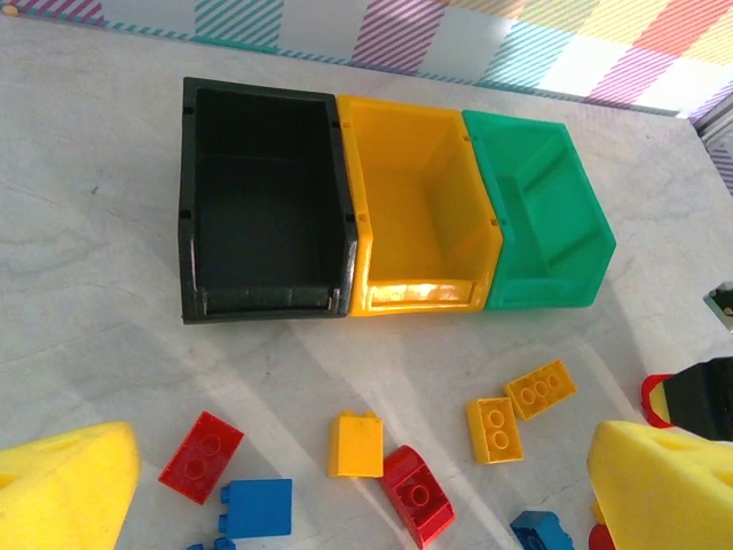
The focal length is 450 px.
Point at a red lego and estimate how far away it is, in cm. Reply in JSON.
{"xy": [202, 457], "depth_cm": 28.4}
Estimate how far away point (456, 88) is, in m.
0.56
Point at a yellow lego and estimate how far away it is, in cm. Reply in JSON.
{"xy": [548, 384], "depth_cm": 38.4}
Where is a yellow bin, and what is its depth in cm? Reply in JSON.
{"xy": [426, 218], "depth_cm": 44.7}
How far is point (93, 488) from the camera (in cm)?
7.9
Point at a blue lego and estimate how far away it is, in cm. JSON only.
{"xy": [260, 503], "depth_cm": 27.4}
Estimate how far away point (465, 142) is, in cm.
39.9
